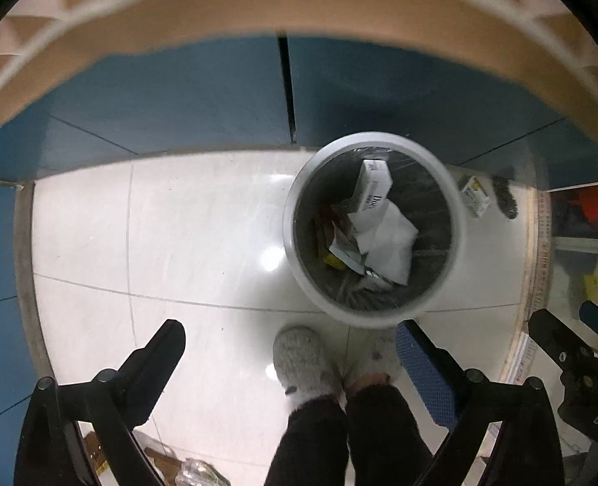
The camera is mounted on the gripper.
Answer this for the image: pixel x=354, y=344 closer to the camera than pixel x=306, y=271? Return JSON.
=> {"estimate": false}
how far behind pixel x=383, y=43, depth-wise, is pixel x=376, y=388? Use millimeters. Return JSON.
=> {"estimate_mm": 298}
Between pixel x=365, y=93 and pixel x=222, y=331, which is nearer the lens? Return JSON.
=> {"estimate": "pixel x=365, y=93"}
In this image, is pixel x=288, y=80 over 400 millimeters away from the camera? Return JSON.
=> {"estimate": false}
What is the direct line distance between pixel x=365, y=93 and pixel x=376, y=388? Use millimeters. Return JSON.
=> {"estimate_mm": 526}
